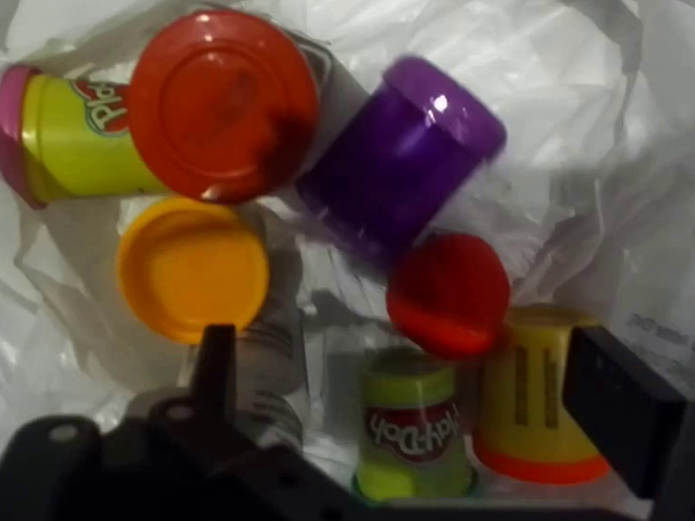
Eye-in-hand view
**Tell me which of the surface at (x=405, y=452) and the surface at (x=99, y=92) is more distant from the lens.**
The surface at (x=405, y=452)

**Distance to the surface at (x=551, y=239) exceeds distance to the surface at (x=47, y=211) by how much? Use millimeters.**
41 mm

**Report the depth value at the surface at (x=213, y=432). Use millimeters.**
109 mm

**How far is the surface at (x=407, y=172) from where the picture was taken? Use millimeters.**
218 mm

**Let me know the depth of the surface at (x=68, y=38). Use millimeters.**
210 mm

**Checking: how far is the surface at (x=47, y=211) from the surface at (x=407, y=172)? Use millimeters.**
124 mm

